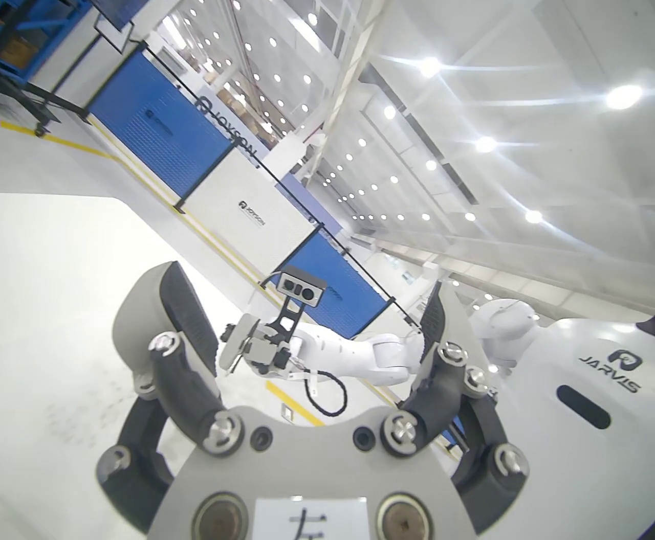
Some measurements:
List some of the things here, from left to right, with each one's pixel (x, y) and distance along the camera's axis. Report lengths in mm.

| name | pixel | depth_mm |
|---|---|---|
| blue partition panel | [139, 105] | 2633 |
| white partition panel | [245, 210] | 3057 |
| blue partition panel | [349, 302] | 3399 |

